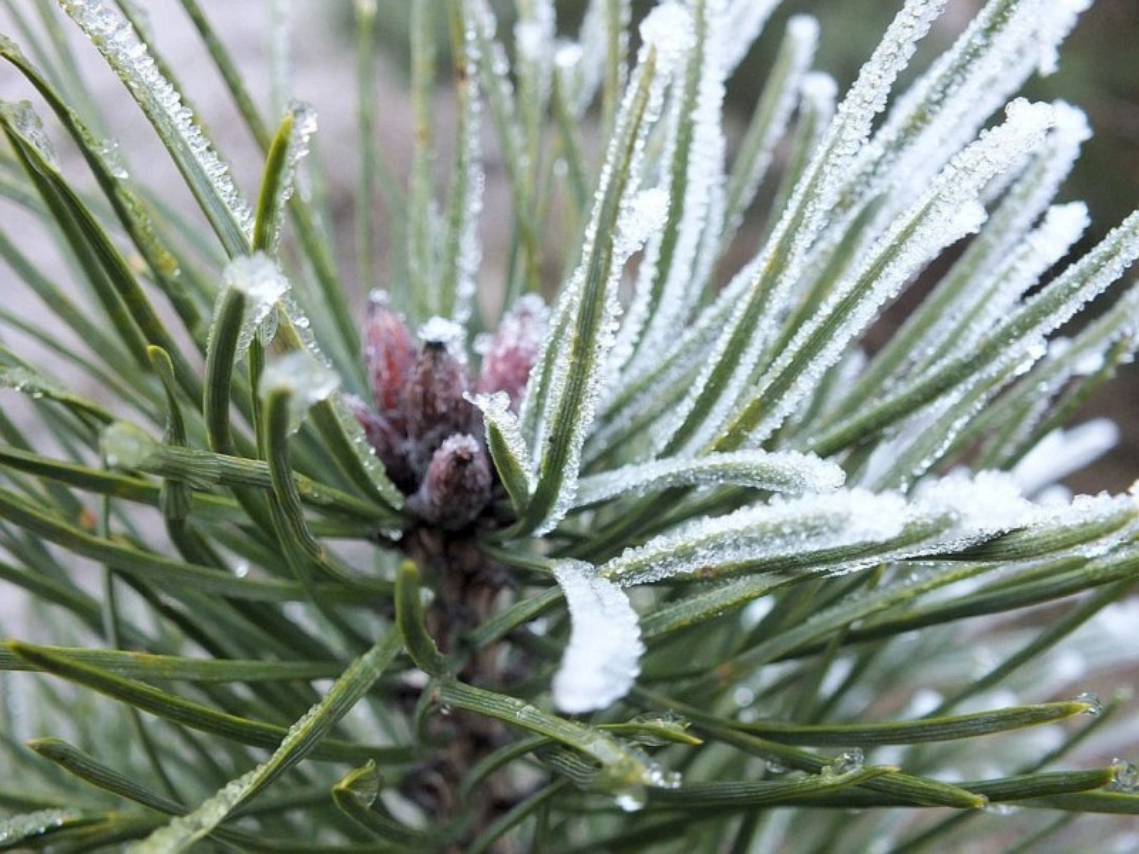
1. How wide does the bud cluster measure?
around 0.4 inches
